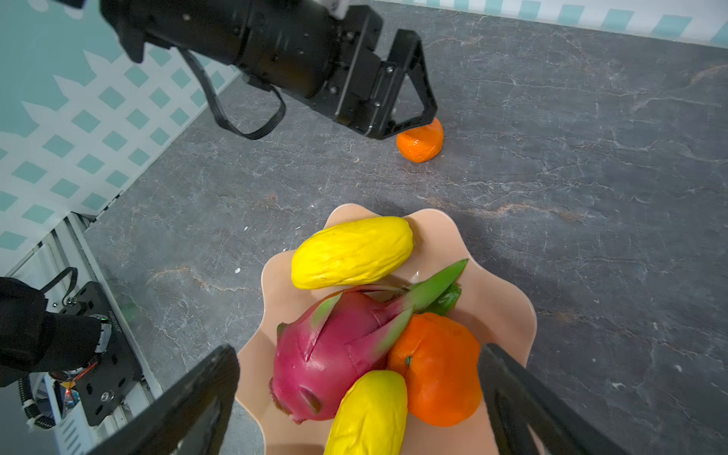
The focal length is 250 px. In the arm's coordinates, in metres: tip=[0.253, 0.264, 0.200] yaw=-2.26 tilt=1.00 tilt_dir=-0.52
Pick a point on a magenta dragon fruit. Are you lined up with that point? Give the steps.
Magenta dragon fruit: at (337, 342)
Where the gripper would land if lowered straight down: (394, 364)
Offset right in the picture ≈ -0.039 m
Offset up in the picture ≈ 0.014 m
Picture right, in the arm's axes = (cos(yaw), sin(yaw)) = (cos(-2.26), sin(-2.26)) = (-0.636, -0.772)
Picture up, in the arm's axes = (-sin(yaw), cos(yaw)) = (0.772, -0.636)
Move = offset right * picture right + offset up * picture up = -0.039 * (-0.636, -0.772) + 0.014 * (0.772, -0.636) = (0.036, 0.021) m
Goal = tip + move = (0.253, 0.264) + (0.036, 0.021) = (0.289, 0.285) m
Length of the move = sqrt(0.036^2 + 0.021^2) = 0.042 m
Lined up (within 0.02 m)? 0.042 >= 0.02, so no
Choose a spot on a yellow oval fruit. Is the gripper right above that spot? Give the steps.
Yellow oval fruit: at (352, 253)
Where the gripper would land if lowered straight down: (394, 364)
Offset right in the picture ≈ -0.029 m
Offset up in the picture ≈ 0.082 m
Picture right, in the arm's axes = (cos(yaw), sin(yaw)) = (cos(-2.26), sin(-2.26)) = (-0.636, -0.772)
Picture up, in the arm's axes = (-sin(yaw), cos(yaw)) = (0.772, -0.636)
Move = offset right * picture right + offset up * picture up = -0.029 * (-0.636, -0.772) + 0.082 * (0.772, -0.636) = (0.082, -0.030) m
Goal = tip + move = (0.253, 0.264) + (0.082, -0.030) = (0.335, 0.234) m
Length of the move = sqrt(0.082^2 + (-0.030)^2) = 0.087 m
Lined up (within 0.02 m)? 0.087 >= 0.02, so no
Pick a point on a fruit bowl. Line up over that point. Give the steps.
Fruit bowl: at (494, 308)
Where the gripper would land if lowered straight down: (394, 364)
Offset right in the picture ≈ 0.085 m
Offset up in the picture ≈ 0.037 m
Picture right, in the arm's axes = (cos(yaw), sin(yaw)) = (cos(-2.26), sin(-2.26)) = (-0.636, -0.772)
Picture up, in the arm's axes = (-sin(yaw), cos(yaw)) = (0.772, -0.636)
Move = offset right * picture right + offset up * picture up = 0.085 * (-0.636, -0.772) + 0.037 * (0.772, -0.636) = (-0.025, -0.089) m
Goal = tip + move = (0.253, 0.264) + (-0.025, -0.089) = (0.228, 0.175) m
Length of the move = sqrt((-0.025)^2 + (-0.089)^2) = 0.092 m
Lined up before moving (within 0.02 m)? 0.092 >= 0.02, so no
